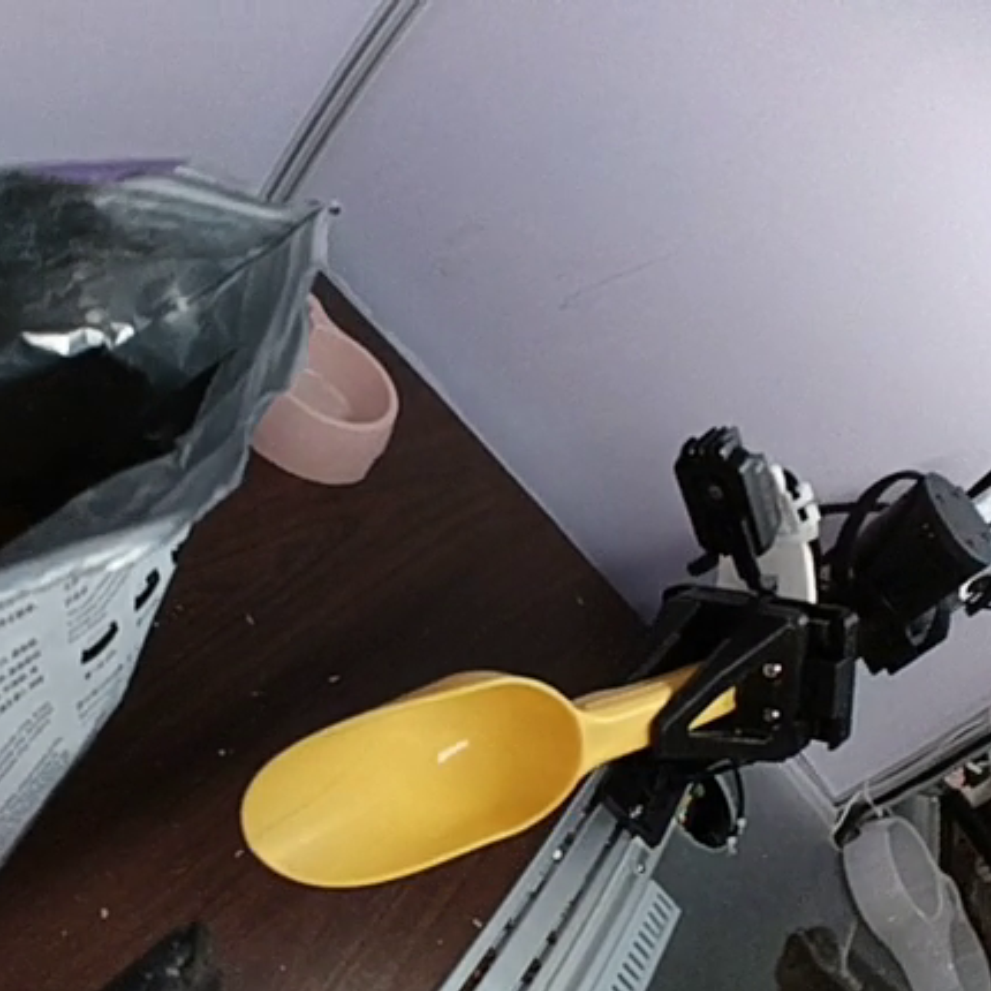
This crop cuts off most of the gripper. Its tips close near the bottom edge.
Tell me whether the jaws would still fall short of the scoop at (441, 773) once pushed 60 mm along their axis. Yes
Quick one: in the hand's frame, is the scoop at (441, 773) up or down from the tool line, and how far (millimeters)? Down 76 mm
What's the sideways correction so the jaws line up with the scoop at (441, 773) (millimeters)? Left 20 mm
